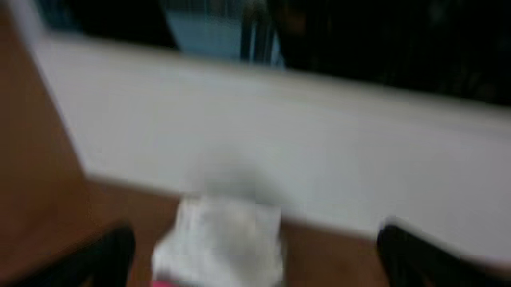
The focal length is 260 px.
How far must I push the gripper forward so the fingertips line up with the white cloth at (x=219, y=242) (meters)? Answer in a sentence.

For the fingertips to be even with the white cloth, the arm must advance 0.276 m.

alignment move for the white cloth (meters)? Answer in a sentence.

The lateral and vertical move bringing the gripper in line with the white cloth is 0.069 m left and 0.301 m down.

